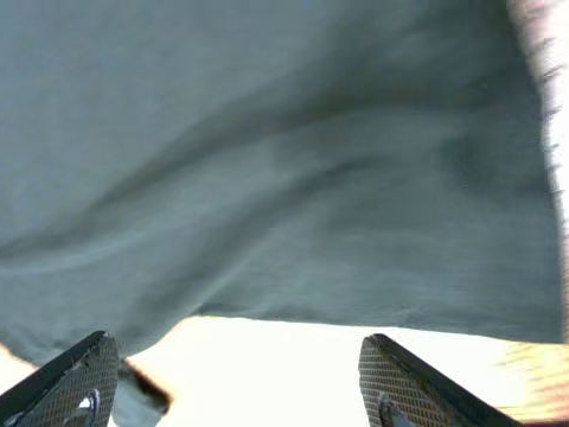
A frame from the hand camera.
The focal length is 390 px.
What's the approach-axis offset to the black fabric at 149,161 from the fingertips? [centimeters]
~14.1 centimeters
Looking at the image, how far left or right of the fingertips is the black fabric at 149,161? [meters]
0.051 meters to the left
